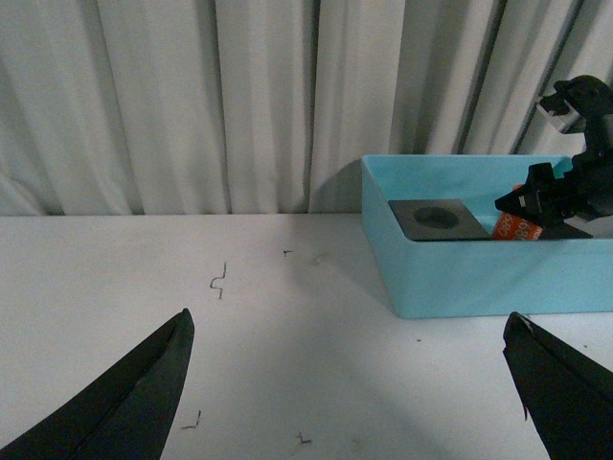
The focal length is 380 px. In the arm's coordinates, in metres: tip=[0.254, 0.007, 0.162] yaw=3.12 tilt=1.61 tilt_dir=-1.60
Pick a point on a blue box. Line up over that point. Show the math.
Blue box: at (480, 278)
Where the gripper would land: below the picture
Error right in the picture ≈ 0.175 m
Error up in the picture ≈ 0.239 m
Picture right, in the arm's axes = (cos(yaw), sin(yaw)) = (cos(3.12), sin(3.12)) = (-1.000, 0.022)
Picture up, in the arm's axes = (-sin(yaw), cos(yaw)) = (-0.022, -1.000)
Move = error right × picture right + error up × picture up = 0.175 × (-1.000, 0.022) + 0.239 × (-0.022, -1.000) = (-0.180, -0.235) m
Goal = tip + move = (0.254, 0.007) + (-0.180, -0.235) = (0.074, -0.228) m
Distance to move = √((-0.180)² + (-0.235)²) = 0.296 m
Lined up before moving (within 0.02 m)? 0.296 ≥ 0.02, so no
